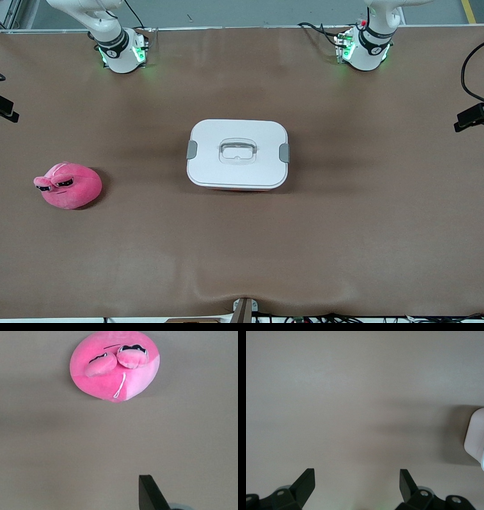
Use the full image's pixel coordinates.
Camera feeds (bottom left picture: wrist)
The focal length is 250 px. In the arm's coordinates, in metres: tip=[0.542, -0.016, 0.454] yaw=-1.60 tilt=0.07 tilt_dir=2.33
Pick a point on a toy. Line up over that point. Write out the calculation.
Toy: pixel (116, 363)
Where the gripper would land: (84, 389)
Offset right in the image ~ 0.060 m
Offset up in the image ~ 0.060 m
Image right, in the arm's axes = (cos(yaw), sin(yaw)) = (cos(-1.60), sin(-1.60)) = (-0.029, -1.000)
Image up, in the arm's axes = (-sin(yaw), cos(yaw)) = (1.000, -0.029)
Move = offset right * image right + offset up * image up = 0.060 * (-0.029, -1.000) + 0.060 * (1.000, -0.029) = (0.058, -0.062) m
New position = tip + move = (0.542, -0.016) + (0.058, -0.062) = (0.600, -0.078) m
Length of the move = sqrt(0.058**2 + (-0.062)**2) = 0.085 m
Lined up before the move (within 0.02 m)? 0.085 >= 0.02, so no
